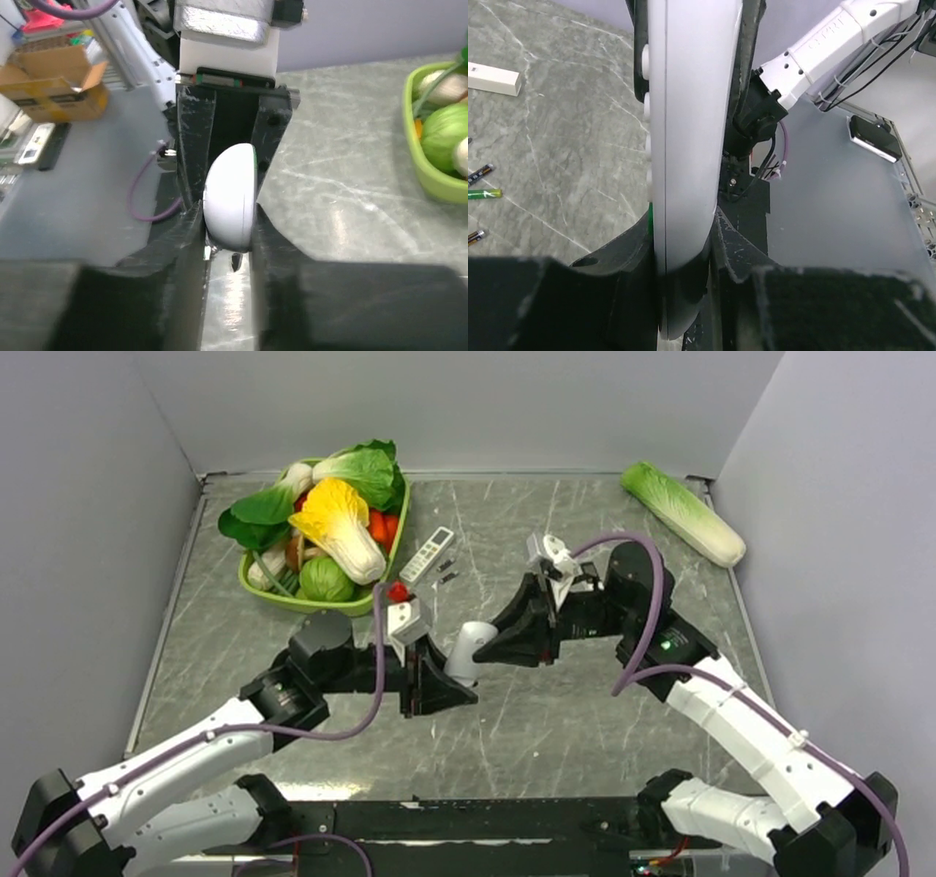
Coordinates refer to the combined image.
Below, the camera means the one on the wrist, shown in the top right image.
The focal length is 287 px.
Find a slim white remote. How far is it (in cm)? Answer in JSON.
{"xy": [494, 77], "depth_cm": 40.5}
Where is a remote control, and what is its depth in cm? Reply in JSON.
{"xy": [687, 146], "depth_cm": 7.2}
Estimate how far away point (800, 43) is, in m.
0.38
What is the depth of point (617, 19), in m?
0.64
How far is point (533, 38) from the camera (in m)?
0.51
